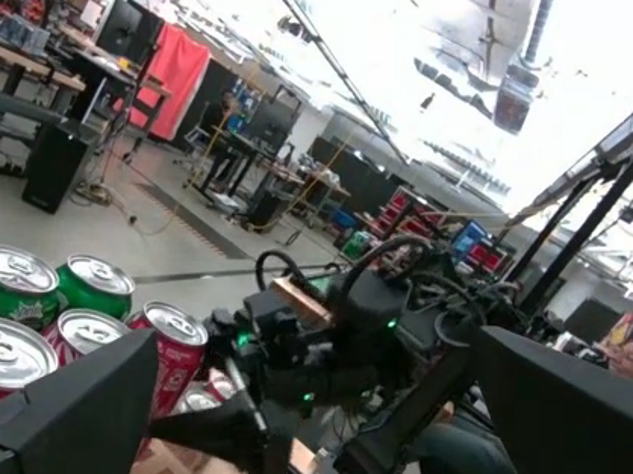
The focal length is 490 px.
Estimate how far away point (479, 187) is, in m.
4.83
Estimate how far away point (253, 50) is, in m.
5.28
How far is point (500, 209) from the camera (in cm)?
479.2
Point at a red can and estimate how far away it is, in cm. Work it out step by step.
Pixel: (183, 335)
Edges: (161, 303), (183, 391)
Apparent span = √((183 - 161)² + (391 - 303)²) = 91 px
True span ≈ 7.0 cm
Depth = focal length · true span / apparent span = 490 · 7.0 / 91 = 37.7 cm
